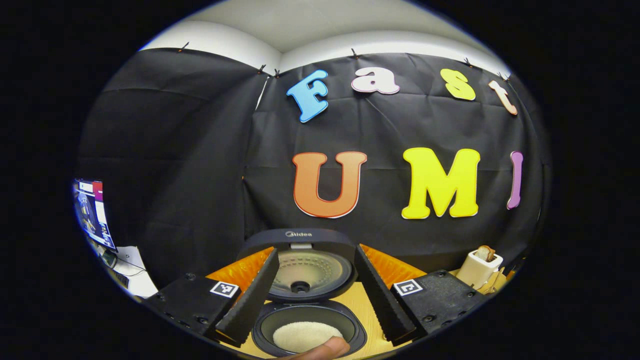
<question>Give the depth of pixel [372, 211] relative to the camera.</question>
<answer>about 0.53 meters</answer>
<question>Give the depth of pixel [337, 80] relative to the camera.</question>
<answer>about 0.63 meters</answer>
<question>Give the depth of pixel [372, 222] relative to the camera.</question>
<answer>about 0.53 meters</answer>
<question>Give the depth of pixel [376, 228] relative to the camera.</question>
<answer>about 0.52 meters</answer>
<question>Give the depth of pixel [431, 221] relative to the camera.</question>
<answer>about 0.45 meters</answer>
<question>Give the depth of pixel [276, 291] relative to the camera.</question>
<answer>about 0.25 meters</answer>
